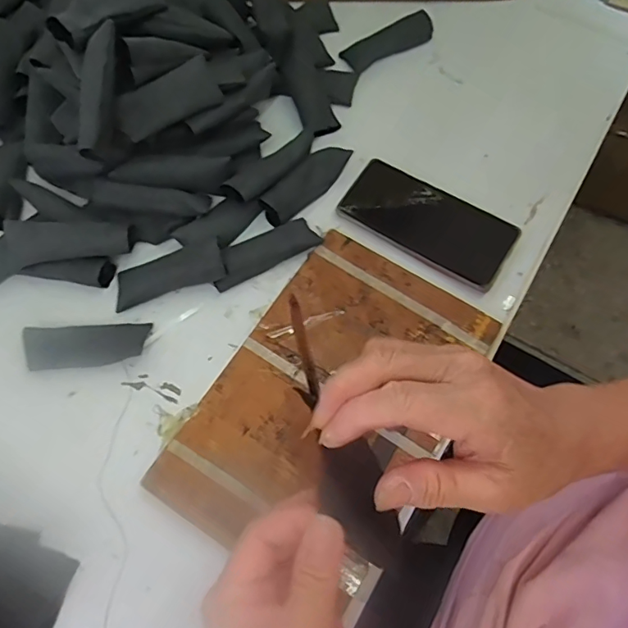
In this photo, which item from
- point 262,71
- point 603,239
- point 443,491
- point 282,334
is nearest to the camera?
point 443,491

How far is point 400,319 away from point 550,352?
3.042ft

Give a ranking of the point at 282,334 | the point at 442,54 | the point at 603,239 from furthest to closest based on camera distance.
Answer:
the point at 603,239
the point at 442,54
the point at 282,334

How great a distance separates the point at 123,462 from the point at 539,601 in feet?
1.017

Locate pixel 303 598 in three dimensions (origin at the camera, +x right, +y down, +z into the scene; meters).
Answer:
(-0.004, 0.118, 0.203)

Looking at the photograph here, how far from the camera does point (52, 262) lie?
43.3cm

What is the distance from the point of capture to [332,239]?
45.5 centimetres

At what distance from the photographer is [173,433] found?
0.393 meters

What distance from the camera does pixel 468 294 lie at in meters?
0.440

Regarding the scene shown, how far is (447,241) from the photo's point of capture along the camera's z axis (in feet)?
2.004

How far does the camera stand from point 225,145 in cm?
46.5

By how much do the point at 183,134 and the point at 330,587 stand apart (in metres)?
0.395

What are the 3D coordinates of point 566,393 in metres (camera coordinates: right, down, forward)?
(0.134, 0.042, 0.259)

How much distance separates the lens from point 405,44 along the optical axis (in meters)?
0.552

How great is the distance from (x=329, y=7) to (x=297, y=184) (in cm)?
26.0

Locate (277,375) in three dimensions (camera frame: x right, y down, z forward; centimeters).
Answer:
(-3.0, 5.1, 40.7)

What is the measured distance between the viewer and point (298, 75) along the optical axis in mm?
498

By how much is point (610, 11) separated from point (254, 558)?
680mm

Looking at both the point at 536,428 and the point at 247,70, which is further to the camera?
the point at 247,70

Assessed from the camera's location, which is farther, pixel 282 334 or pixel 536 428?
pixel 282 334

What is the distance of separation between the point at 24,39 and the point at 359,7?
1.185ft

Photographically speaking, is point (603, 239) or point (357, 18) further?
point (603, 239)

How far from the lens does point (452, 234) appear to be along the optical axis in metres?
0.604
